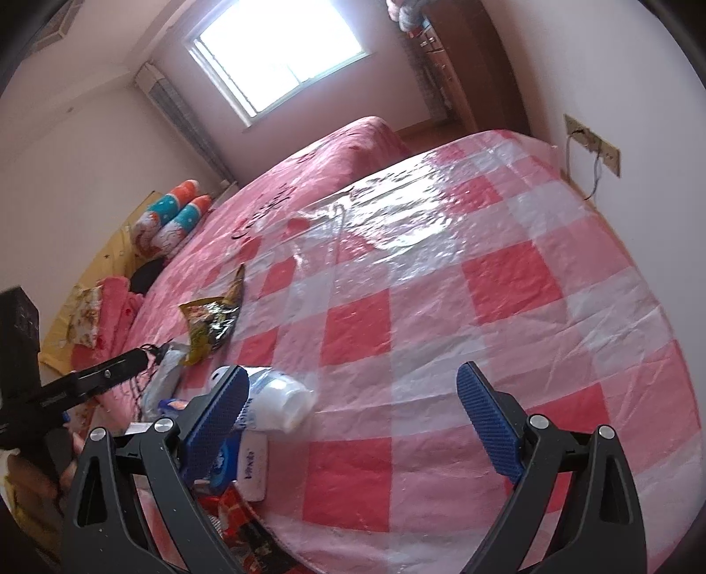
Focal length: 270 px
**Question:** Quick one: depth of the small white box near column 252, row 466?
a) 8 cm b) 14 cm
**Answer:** b)

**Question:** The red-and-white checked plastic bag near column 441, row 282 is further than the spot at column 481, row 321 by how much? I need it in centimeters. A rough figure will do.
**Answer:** 3 cm.

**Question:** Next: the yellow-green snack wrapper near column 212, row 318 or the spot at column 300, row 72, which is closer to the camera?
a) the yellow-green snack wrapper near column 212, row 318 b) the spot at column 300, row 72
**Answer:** a)

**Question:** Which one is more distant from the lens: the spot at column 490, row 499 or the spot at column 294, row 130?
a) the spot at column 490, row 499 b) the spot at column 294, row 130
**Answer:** b)

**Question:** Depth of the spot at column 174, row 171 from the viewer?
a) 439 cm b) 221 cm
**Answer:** b)

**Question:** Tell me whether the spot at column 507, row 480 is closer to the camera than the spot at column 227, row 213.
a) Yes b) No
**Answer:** a)

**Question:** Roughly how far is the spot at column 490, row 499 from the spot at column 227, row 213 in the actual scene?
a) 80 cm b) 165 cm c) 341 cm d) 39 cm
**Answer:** b)

